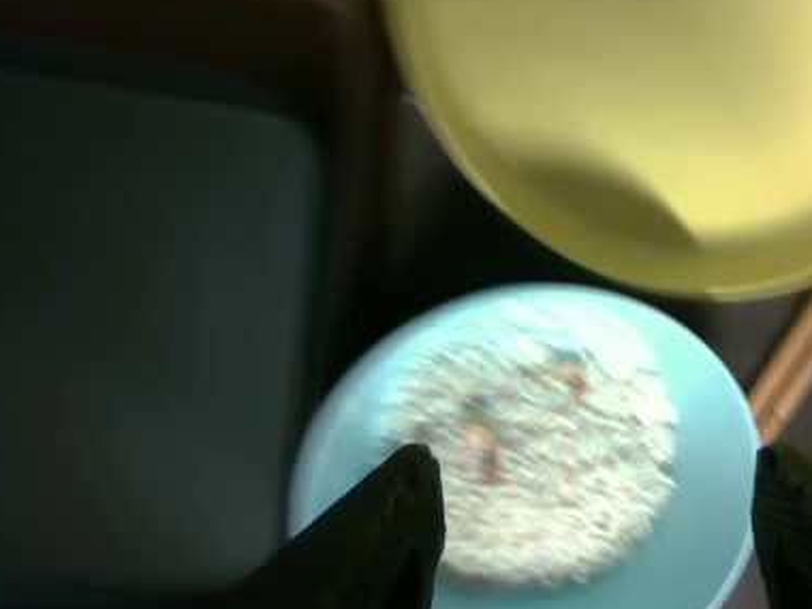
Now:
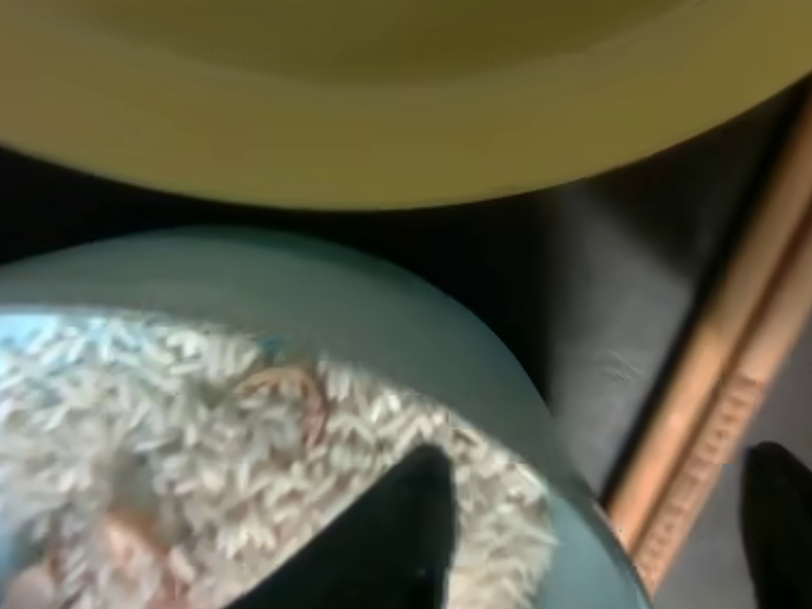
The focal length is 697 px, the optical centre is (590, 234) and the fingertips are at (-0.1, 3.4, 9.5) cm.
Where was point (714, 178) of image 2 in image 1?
[771, 316]
